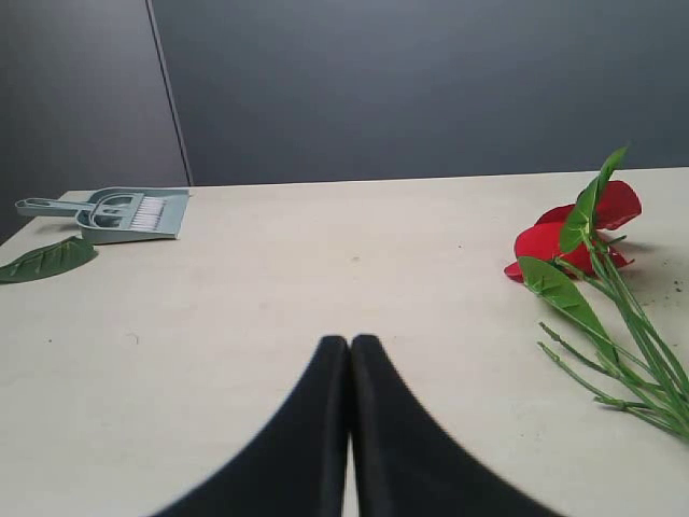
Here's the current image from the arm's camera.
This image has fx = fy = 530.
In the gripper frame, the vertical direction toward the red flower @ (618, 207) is down.
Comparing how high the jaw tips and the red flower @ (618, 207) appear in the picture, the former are lower.
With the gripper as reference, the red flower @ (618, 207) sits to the right.
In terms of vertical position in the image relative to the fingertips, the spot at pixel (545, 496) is further down.
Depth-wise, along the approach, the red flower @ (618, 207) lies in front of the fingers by 349 mm.
